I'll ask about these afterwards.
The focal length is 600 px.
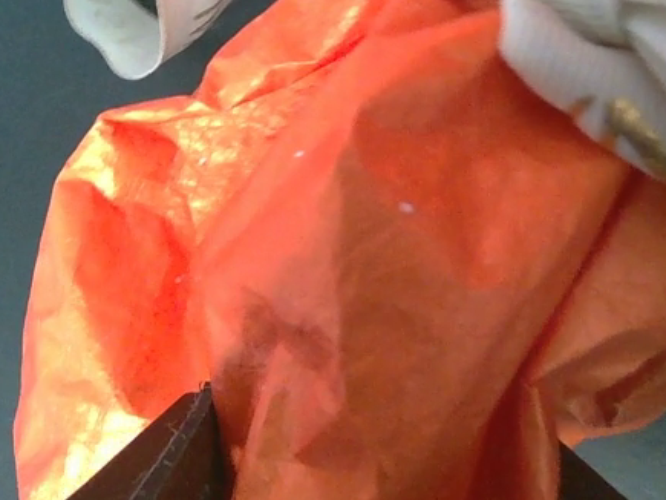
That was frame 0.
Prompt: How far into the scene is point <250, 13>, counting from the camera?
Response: Around 0.146 m.

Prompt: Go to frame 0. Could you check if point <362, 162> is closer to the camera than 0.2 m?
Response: Yep.

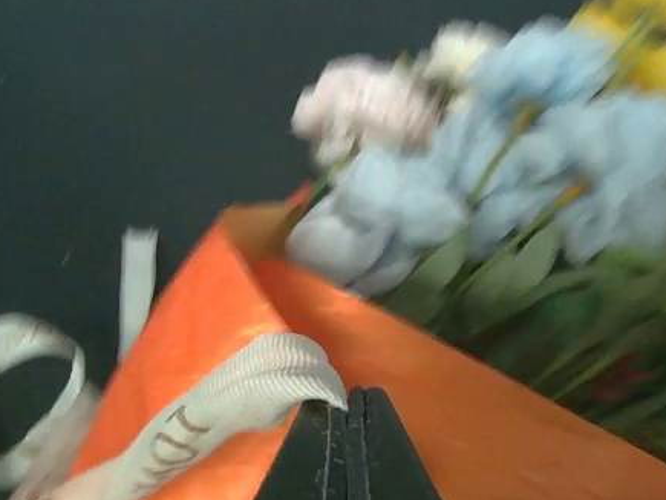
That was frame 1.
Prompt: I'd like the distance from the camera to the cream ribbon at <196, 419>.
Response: Around 0.120 m.

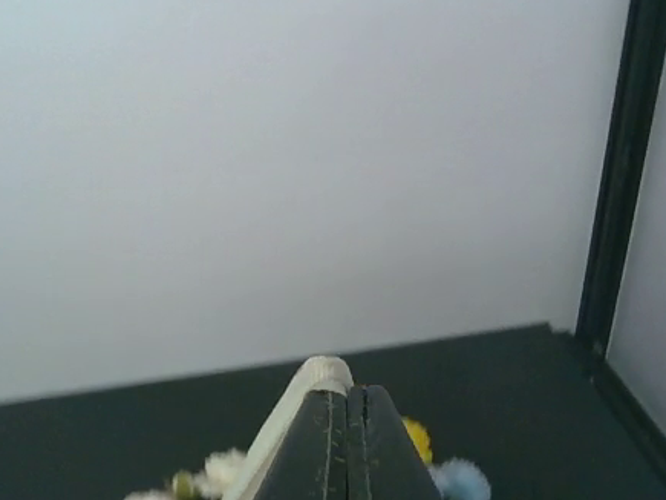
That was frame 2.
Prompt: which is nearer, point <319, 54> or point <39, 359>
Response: Point <319, 54>.

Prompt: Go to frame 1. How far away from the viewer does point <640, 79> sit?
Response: Around 0.279 m.

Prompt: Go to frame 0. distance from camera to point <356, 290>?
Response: Around 0.077 m.

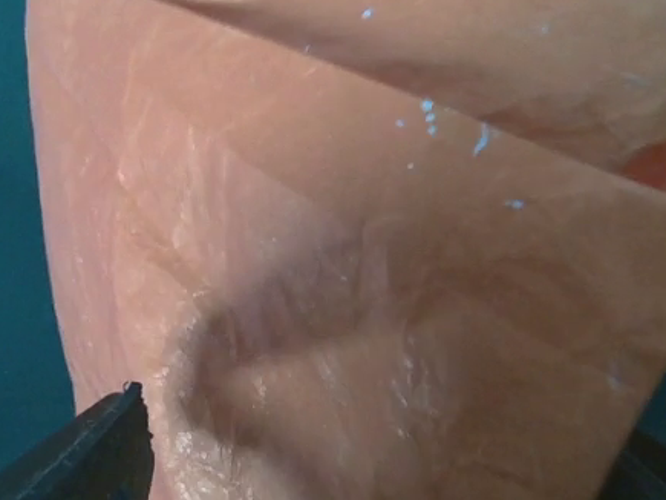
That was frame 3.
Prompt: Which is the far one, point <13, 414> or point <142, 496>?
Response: Point <13, 414>.

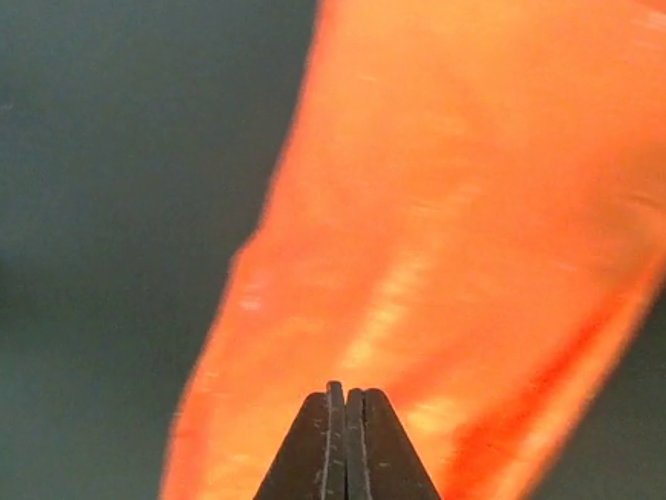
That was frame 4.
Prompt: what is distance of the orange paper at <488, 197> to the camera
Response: Around 0.165 m.

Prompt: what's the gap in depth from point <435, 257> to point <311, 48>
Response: Around 0.164 m.

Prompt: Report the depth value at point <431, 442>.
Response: Around 0.184 m.

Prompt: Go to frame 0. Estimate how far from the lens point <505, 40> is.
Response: Around 0.090 m.

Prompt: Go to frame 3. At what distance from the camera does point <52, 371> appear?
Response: Around 0.318 m.

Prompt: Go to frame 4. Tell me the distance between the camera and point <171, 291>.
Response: Around 0.358 m.

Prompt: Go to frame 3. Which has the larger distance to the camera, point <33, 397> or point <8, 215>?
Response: Point <8, 215>.

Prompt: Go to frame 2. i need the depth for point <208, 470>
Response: Around 0.531 m.

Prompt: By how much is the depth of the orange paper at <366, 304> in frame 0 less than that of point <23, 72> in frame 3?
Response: 0.333 m.

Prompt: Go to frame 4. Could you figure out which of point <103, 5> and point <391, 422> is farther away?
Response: Point <103, 5>.

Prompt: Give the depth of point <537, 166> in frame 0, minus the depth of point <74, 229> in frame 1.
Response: -0.327 m.

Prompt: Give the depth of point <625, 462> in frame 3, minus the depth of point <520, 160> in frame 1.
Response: -0.174 m.

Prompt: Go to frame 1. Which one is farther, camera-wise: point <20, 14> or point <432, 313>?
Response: Point <20, 14>.

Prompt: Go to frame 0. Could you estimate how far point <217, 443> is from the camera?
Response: Around 0.089 m.

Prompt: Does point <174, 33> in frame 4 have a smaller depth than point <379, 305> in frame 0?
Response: Nope.

